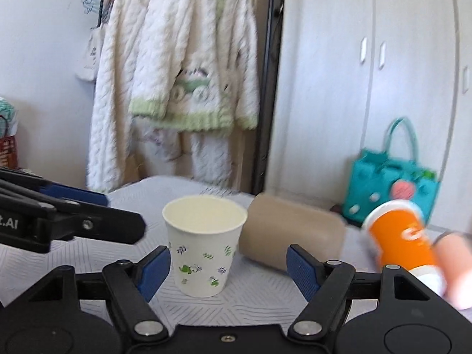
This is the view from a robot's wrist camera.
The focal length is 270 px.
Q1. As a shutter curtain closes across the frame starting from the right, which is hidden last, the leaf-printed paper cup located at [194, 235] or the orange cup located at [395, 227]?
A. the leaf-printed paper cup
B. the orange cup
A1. A. the leaf-printed paper cup

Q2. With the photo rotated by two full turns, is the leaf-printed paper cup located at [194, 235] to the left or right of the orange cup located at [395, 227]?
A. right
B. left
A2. B. left

